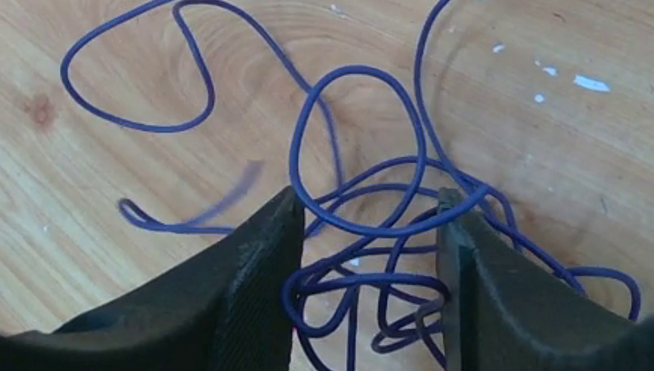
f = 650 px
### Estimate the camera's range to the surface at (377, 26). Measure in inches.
About 7.4 inches.

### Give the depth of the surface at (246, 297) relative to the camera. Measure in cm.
About 9.6 centimeters.

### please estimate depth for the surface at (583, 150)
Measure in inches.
About 6.1 inches.

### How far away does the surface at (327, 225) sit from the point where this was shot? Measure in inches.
About 7.4 inches.

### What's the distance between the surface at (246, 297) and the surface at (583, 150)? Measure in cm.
About 9.9 centimeters.

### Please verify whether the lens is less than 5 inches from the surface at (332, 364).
No.

